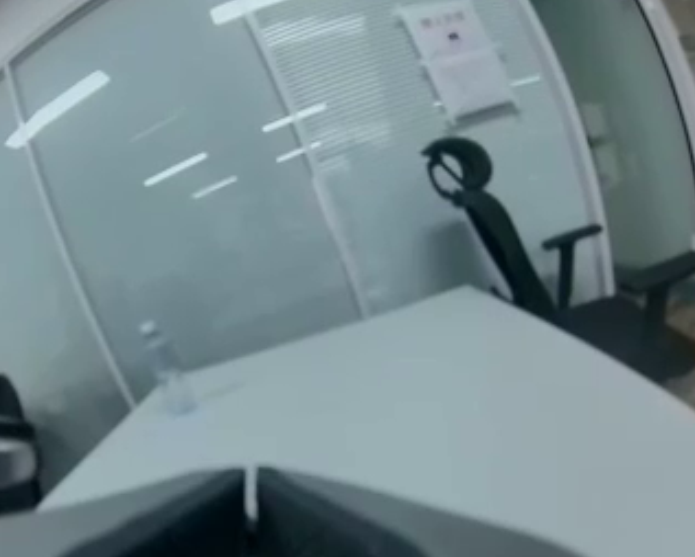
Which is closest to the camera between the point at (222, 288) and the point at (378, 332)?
the point at (378, 332)
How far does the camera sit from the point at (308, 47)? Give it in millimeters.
roughly 1090 mm
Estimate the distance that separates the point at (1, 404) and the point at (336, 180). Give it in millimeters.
roughly 1200 mm
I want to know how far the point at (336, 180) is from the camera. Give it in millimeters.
roughly 1164 mm
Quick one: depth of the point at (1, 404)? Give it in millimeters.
roughly 439 mm
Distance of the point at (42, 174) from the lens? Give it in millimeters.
roughly 997 mm
